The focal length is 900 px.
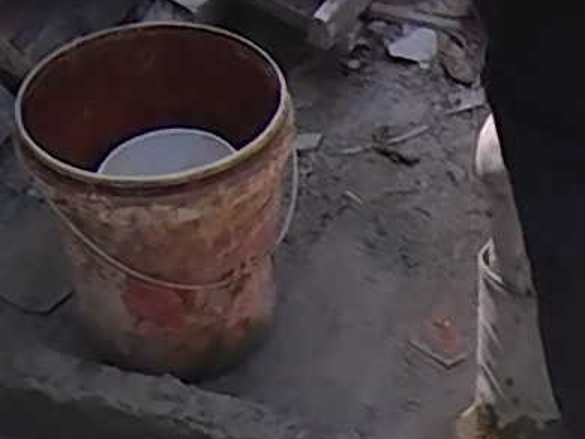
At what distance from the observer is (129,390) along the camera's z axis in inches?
39.17

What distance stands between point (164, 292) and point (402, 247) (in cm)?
43.9

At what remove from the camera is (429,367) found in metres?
1.166

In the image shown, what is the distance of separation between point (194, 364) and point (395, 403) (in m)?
0.256

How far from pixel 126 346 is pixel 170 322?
7.8cm

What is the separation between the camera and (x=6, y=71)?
45.08 inches

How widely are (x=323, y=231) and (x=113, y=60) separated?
43.0cm

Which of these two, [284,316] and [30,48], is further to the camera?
[30,48]

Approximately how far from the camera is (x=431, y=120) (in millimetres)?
1558

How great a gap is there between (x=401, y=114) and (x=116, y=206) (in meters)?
0.771

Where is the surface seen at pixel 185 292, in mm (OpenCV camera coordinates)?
(-124, 85, 1039)

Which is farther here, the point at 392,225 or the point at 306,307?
the point at 392,225

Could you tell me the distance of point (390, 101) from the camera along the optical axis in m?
1.609

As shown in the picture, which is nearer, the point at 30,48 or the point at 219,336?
the point at 219,336

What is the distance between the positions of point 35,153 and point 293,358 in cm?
44.0

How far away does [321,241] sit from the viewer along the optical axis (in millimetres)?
1346

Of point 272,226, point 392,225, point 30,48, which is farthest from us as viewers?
point 30,48

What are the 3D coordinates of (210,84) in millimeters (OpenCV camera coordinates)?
(-107, -177, 1177)

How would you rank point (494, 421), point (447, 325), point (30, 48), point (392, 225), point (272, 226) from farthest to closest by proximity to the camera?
point (30, 48)
point (392, 225)
point (447, 325)
point (272, 226)
point (494, 421)

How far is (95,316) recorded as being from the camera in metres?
1.119

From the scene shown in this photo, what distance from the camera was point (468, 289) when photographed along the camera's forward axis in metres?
1.271

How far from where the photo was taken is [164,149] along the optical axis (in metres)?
1.119

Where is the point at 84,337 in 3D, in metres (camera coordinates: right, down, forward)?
(-0.265, 0.151, 1.147)
